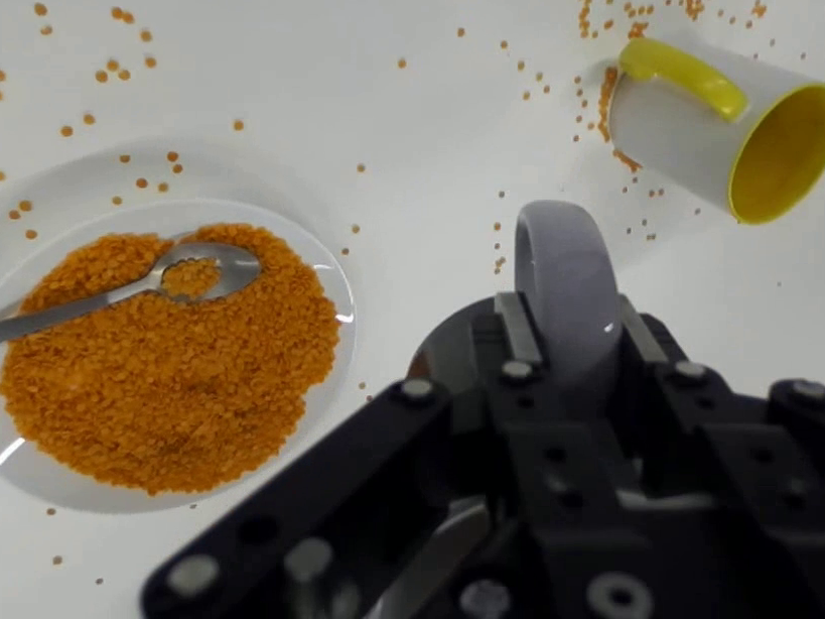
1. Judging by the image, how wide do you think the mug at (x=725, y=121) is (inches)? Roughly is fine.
3 in
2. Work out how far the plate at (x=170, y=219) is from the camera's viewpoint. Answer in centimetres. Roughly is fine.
31 cm
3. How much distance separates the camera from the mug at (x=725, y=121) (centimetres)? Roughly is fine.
35 cm
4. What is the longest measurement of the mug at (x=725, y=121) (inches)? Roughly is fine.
5 in
